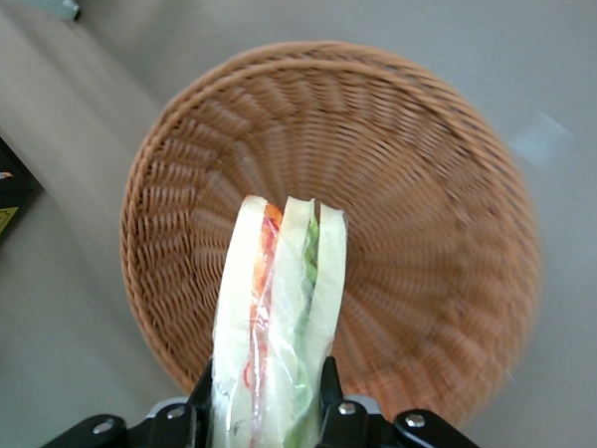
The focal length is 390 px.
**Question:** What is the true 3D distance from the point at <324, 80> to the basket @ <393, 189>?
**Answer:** Approx. 0.092 m.

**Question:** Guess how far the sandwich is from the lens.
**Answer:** Approx. 0.129 m.

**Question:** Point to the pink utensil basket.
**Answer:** No pink utensil basket visible.

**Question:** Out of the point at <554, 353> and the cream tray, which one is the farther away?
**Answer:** Not in the image.

